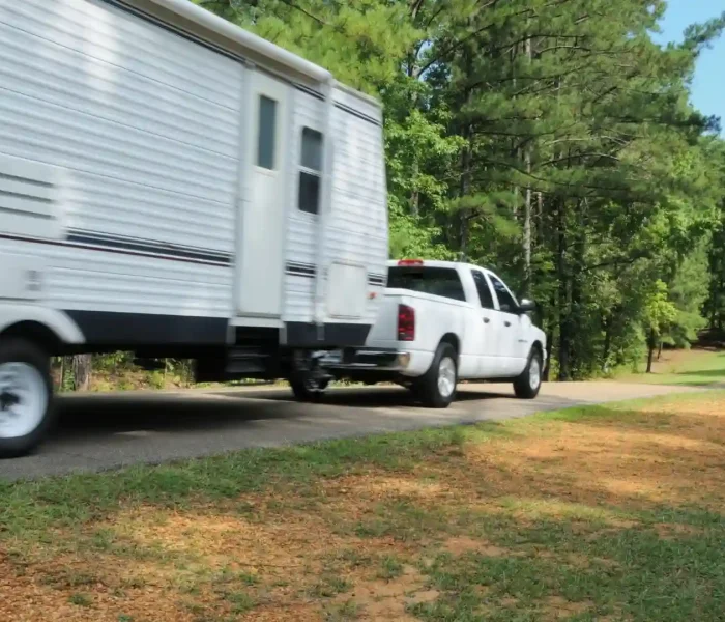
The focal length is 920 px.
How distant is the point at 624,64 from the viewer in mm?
28656

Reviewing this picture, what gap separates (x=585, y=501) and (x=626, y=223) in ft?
101

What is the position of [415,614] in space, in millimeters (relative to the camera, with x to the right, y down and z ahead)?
(227, 1287, 3896)

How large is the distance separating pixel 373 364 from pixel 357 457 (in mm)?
3864

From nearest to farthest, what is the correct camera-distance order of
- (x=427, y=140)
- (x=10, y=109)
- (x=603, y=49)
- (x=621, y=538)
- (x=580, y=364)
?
(x=621, y=538), (x=10, y=109), (x=427, y=140), (x=603, y=49), (x=580, y=364)

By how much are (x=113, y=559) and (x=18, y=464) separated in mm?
2276

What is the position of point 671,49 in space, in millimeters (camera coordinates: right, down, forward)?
(9374, -7930, 27812)

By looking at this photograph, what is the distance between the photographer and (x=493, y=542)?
507 cm

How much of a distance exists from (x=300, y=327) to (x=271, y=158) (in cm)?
170

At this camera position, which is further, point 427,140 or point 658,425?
point 427,140

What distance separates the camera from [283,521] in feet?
17.3

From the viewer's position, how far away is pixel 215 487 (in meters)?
5.87

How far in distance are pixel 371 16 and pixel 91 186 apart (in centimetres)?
818

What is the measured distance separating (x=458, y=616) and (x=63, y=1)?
5.12 meters

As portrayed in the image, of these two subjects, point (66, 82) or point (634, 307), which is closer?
point (66, 82)

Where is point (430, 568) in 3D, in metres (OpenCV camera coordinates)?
(0.33, 1.27, 4.52)

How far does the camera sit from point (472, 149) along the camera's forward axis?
91.8ft

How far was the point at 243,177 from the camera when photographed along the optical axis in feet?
27.4

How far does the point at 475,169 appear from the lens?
28109 millimetres

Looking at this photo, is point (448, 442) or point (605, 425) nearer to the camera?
point (448, 442)

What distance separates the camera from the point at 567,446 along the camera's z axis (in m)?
8.81

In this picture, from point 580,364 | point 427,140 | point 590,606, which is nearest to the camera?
point 590,606

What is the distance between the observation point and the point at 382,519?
5.46 metres
